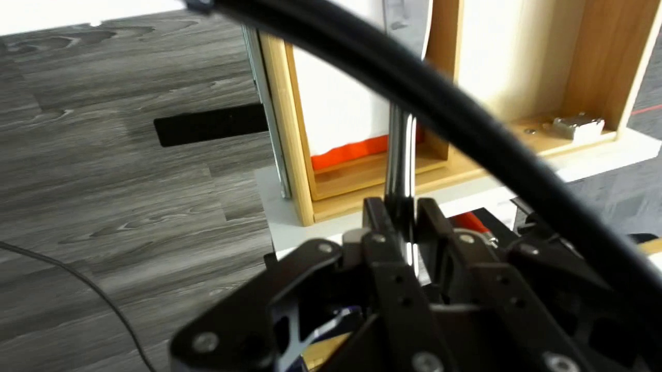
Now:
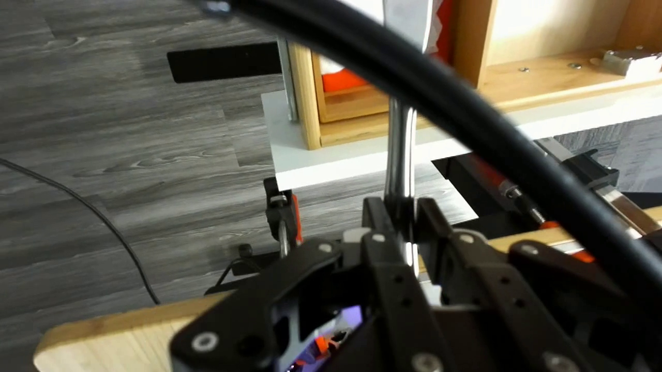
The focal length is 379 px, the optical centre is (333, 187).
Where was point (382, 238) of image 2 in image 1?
on the gripper
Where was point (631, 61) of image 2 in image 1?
[575, 127]
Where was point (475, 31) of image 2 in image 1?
hidden
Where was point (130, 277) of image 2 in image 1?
[119, 342]
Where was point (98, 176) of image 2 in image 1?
[84, 242]
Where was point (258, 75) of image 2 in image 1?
[243, 134]
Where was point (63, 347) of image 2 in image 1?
out of view
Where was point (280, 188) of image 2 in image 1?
hidden
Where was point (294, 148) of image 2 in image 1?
[289, 225]
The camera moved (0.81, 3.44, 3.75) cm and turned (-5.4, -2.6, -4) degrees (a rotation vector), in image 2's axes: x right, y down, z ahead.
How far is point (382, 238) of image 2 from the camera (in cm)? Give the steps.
Match in image 1: it moves with the camera, so can't triangulate
Estimated depth: about 12.8 cm
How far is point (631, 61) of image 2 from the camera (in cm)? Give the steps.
Match in image 1: (575, 127)
Lens distortion: small
With the camera's turn undone = (575, 127) rotated by (5.4, 2.6, 4) degrees = (610, 106)
Parallax in y = 106 - 61 = 45 px
Pixels from centre = 106 - 187 = -81 px
Depth = (focal length * move down - pixels from centre * move ahead) / parallax = (379 * 3.44 - (-81) * 3.75) / 45 = (1303.76 - (-303.75)) / 45 = 1607.51 / 45 = 35.7 cm
